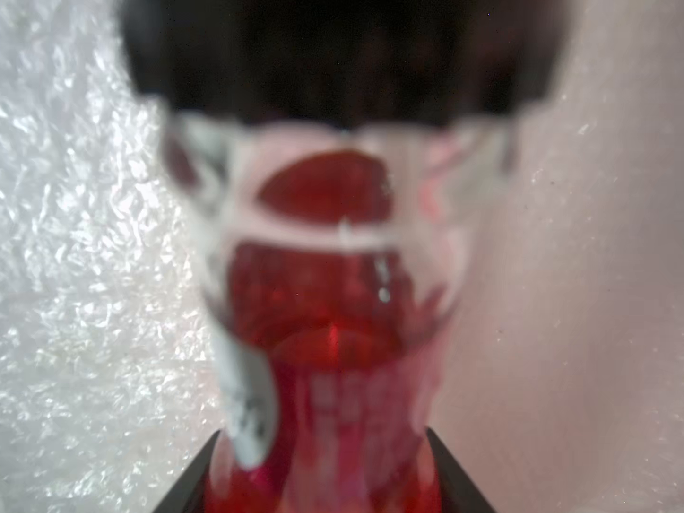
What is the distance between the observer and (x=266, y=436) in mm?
86

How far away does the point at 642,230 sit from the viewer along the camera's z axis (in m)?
0.164

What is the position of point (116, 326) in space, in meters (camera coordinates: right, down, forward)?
(-0.090, 0.026, 0.122)

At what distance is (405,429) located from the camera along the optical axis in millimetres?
86

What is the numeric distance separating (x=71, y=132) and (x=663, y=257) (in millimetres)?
267

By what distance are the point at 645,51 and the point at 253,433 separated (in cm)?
20.1

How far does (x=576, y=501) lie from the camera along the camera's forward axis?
232 mm

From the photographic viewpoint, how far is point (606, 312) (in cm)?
17.7

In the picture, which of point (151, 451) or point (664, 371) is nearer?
point (151, 451)

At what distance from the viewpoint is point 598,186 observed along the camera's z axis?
150 millimetres

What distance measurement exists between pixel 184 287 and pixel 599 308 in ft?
0.678

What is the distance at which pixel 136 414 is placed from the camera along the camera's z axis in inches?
5.35

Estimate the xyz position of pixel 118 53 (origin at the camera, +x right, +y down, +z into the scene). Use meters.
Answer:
(-0.069, -0.058, 0.096)

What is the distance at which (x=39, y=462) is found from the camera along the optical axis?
0.437ft

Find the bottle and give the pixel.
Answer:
(329, 374)

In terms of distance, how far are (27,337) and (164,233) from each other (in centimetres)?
6.6

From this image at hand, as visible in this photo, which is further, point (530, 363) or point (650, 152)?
point (530, 363)

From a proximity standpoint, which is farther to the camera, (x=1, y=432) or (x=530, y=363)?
(x=530, y=363)
